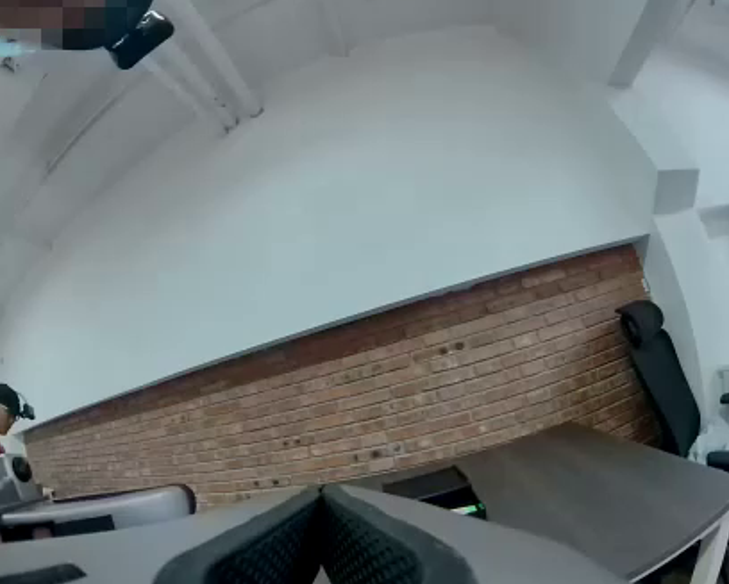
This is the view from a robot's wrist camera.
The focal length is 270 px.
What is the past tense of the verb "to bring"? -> The past tense of "to bring" is "brought".
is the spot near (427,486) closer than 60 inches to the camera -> yes
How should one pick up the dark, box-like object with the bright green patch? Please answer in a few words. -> Gently, gripping its opposite sides.
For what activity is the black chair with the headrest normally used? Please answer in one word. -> Sitting
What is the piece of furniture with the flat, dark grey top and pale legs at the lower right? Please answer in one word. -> Table
